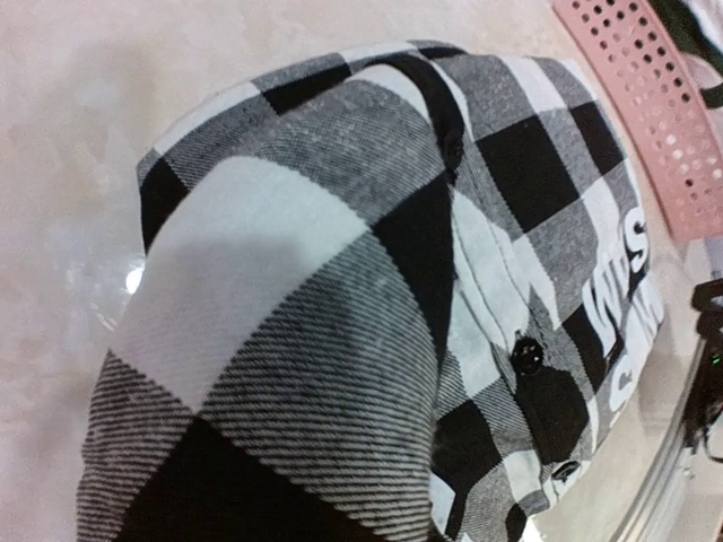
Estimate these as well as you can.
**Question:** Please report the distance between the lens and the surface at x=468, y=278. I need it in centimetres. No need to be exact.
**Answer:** 11 cm.

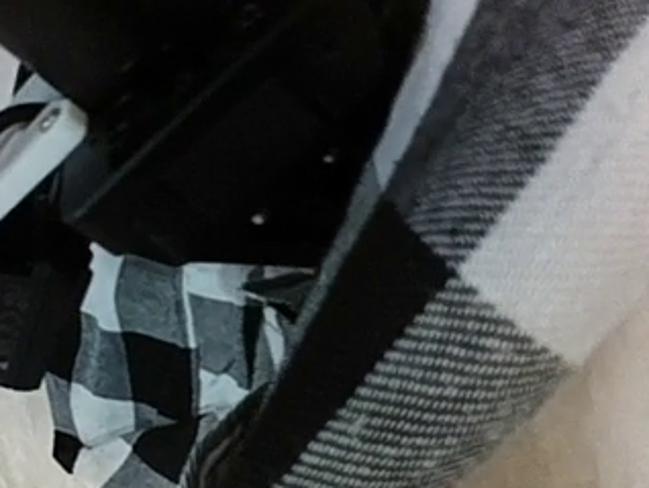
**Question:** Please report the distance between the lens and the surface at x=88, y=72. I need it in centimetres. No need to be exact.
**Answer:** 13 cm.

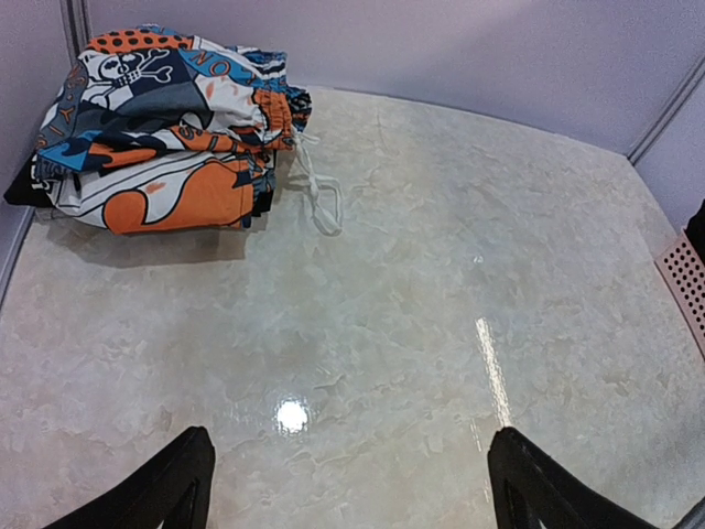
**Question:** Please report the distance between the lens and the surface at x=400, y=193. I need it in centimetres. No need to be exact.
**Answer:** 44 cm.

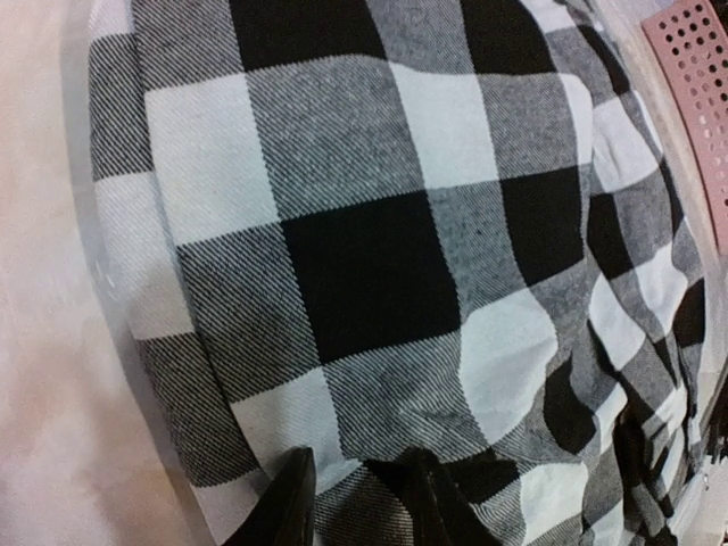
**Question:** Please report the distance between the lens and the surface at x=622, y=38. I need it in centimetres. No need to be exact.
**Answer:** 23 cm.

